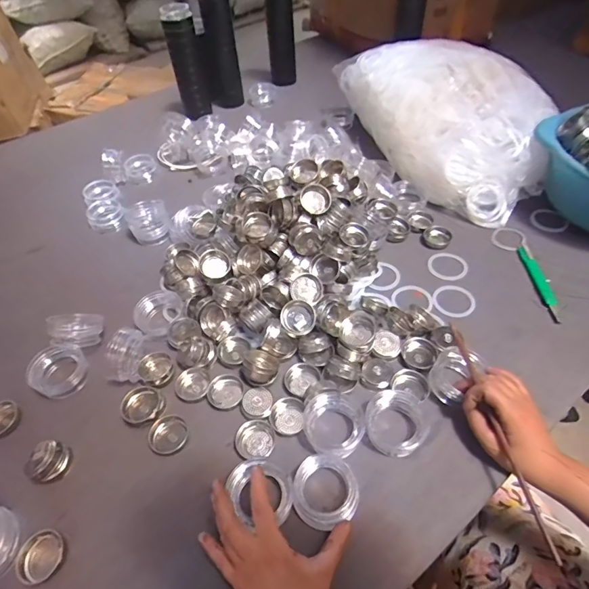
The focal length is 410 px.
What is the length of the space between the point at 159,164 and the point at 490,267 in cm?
68.1

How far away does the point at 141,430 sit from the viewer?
1.629ft

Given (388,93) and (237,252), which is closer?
(237,252)

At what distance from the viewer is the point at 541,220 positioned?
694 mm

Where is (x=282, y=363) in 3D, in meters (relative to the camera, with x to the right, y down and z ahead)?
(-0.016, 0.093, 0.543)

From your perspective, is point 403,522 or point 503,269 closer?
point 403,522

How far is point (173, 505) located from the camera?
0.437 meters

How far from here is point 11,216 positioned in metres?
0.816

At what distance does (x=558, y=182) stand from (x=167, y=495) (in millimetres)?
724

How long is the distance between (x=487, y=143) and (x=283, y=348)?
0.484 meters

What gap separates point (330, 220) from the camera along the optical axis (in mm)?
601

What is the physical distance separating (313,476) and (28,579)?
0.292 m

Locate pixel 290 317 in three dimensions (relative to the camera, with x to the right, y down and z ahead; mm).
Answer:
(-5, 32, 555)

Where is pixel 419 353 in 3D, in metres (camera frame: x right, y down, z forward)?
(0.167, 0.078, 0.544)

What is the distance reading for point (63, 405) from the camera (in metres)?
0.527

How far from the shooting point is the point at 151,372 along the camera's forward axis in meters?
0.532

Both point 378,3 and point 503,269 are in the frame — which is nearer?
point 503,269

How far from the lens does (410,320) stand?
54.3cm

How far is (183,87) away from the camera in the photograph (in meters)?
0.973

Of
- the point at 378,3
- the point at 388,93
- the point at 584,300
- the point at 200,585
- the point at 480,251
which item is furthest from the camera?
the point at 378,3

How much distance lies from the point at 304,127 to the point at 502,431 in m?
0.681

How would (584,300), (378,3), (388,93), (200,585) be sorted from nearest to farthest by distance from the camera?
(200,585)
(584,300)
(388,93)
(378,3)

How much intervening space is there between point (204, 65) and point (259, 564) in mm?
994
